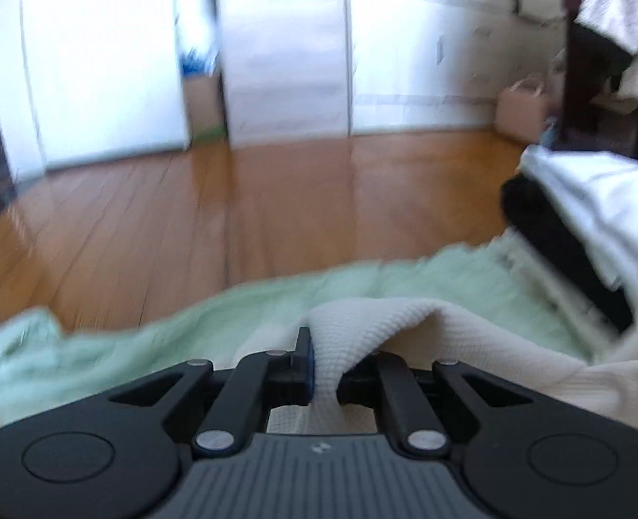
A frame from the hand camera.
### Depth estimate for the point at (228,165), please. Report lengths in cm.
approximately 106.7 cm

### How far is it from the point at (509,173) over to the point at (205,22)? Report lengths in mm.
approximately 1249 mm

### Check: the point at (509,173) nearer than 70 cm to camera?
no

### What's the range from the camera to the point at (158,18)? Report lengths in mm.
approximately 1022 mm

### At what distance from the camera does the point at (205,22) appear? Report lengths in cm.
approximately 114.8 cm

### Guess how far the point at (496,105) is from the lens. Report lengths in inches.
approximately 54.2 in

